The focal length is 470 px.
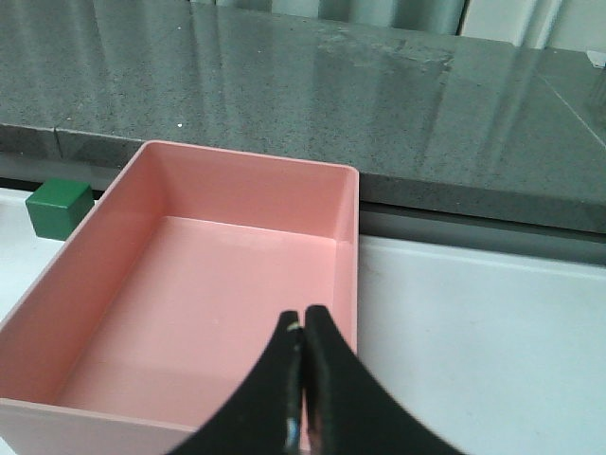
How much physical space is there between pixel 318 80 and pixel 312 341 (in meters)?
0.690

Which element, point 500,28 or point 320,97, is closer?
point 320,97

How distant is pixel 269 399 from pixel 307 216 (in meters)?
0.478

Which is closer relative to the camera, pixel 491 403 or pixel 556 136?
pixel 491 403

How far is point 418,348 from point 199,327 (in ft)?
0.694

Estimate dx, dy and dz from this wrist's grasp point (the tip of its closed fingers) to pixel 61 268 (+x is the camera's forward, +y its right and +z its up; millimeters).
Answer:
(251, -190, -9)

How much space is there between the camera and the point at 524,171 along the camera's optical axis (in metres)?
0.567

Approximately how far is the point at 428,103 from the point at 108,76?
0.466m

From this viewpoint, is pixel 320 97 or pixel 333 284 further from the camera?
pixel 320 97

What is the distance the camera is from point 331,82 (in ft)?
2.421

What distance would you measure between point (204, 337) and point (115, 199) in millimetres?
156

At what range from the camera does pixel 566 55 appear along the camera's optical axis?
0.999m

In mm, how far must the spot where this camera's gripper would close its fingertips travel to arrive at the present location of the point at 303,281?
389

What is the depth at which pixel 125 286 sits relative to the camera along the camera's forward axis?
472mm

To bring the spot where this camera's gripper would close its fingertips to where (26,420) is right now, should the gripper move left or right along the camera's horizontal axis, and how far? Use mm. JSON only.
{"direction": "left", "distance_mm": 167}

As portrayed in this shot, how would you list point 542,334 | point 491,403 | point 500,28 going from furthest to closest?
point 500,28
point 542,334
point 491,403

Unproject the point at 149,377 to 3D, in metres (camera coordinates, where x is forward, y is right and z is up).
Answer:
(0.395, -0.127, -0.136)

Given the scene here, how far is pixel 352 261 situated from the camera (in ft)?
1.327

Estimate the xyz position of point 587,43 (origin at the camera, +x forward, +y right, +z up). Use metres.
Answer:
(1.023, 0.626, 0.377)

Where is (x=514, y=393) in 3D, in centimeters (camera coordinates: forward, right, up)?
(42.4, 19.4, -16.0)

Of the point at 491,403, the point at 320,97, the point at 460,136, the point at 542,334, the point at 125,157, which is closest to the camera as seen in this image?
the point at 491,403

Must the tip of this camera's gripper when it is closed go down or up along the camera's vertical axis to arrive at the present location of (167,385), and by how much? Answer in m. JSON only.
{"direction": "down", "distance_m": 0.109}

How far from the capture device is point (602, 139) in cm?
66.9

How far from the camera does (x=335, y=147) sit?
0.568 metres

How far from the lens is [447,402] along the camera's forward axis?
41.0 cm

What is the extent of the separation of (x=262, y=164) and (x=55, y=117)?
9.95 inches

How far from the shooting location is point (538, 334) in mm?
484
